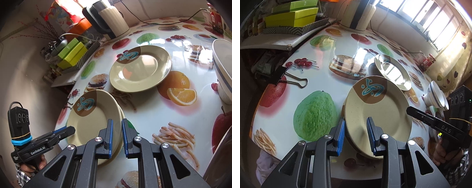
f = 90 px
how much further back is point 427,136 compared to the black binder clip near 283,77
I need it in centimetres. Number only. 5.6
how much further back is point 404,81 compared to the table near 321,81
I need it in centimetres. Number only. 8.9
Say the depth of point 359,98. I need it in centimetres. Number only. 14.4
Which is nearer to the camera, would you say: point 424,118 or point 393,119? point 424,118
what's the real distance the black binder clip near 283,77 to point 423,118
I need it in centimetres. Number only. 29.1
